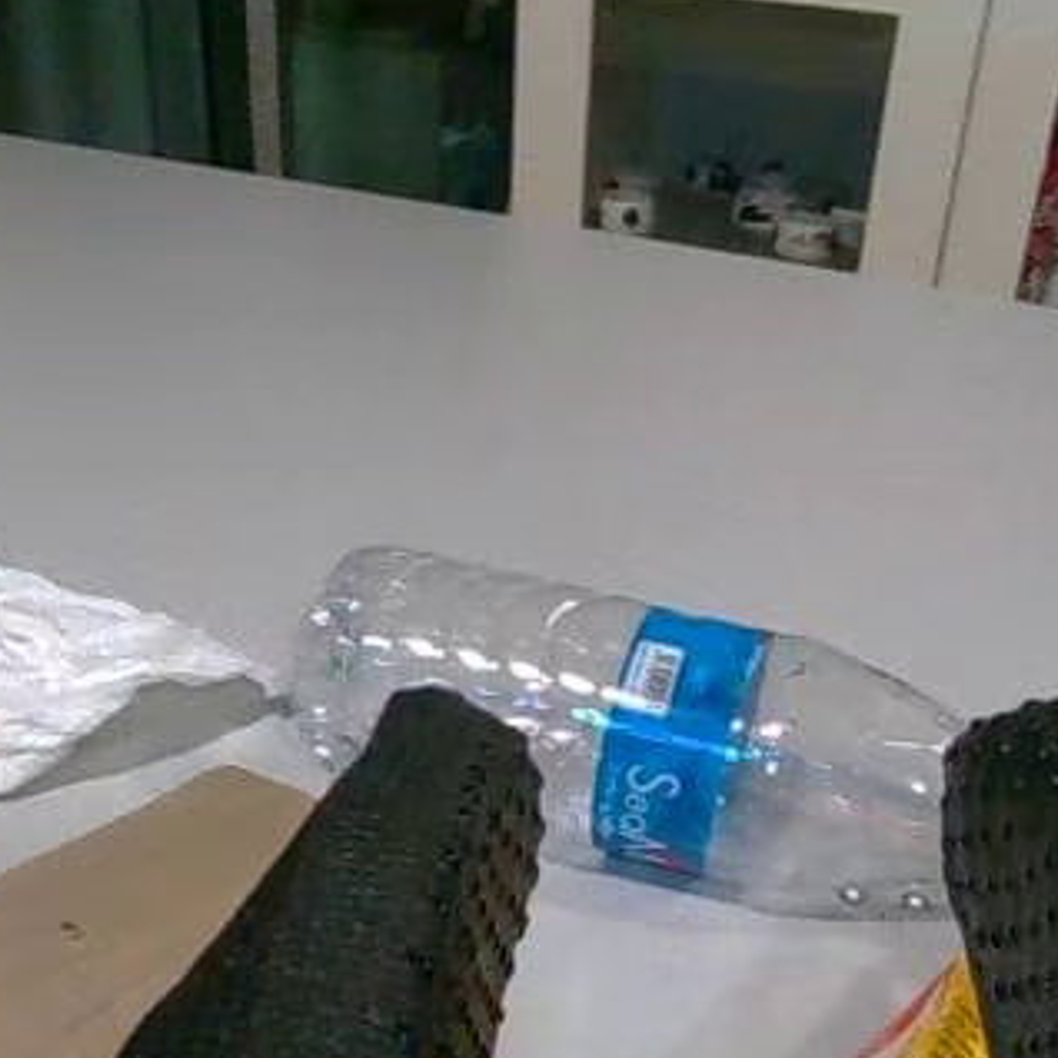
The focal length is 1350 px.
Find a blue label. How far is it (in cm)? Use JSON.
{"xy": [680, 713], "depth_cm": 24.7}
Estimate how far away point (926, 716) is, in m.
0.26
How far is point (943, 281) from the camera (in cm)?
101.8
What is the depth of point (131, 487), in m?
0.39
